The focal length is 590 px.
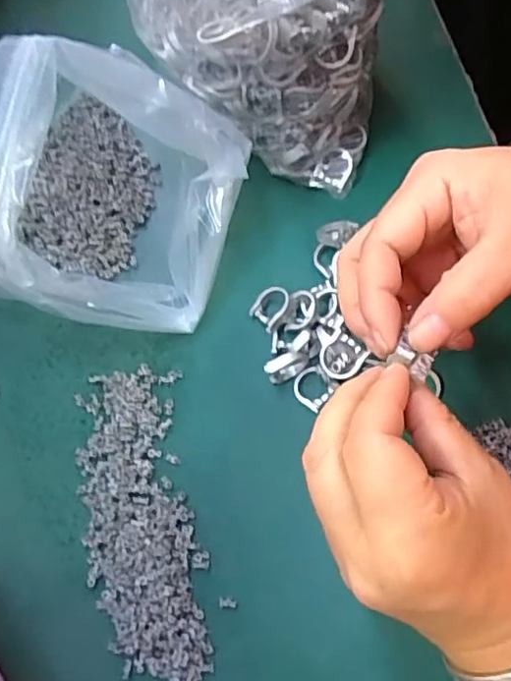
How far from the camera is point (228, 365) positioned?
0.350 meters

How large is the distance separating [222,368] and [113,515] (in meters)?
0.101

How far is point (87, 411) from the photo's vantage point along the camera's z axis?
354 mm

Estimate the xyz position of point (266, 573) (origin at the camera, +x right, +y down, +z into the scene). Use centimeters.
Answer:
(0.7, 12.3, 30.3)

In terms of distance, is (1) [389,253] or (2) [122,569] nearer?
(1) [389,253]

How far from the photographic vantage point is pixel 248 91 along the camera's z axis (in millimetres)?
327

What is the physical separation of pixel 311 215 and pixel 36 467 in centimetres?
22.1

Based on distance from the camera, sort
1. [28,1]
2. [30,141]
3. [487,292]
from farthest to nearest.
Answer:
1. [28,1]
2. [30,141]
3. [487,292]

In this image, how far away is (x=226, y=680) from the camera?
282 mm

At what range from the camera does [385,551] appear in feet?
0.564

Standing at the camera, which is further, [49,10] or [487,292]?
[49,10]

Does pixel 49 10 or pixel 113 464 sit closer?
pixel 113 464

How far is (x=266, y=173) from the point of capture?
38.5 cm

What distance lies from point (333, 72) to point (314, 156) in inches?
2.04

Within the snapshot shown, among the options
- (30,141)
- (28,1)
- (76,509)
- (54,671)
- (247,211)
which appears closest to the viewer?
(30,141)

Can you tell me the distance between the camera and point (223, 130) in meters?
0.323

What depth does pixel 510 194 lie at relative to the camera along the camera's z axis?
0.702 feet

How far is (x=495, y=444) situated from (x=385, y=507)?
14.4 centimetres

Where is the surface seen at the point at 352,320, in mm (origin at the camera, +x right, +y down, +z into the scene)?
(42, -8, 249)

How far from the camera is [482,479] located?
7.59 inches

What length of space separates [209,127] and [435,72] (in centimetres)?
19.2

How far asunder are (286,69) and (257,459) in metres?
0.206

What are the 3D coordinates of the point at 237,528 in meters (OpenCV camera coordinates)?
(-0.009, 0.102, 0.315)
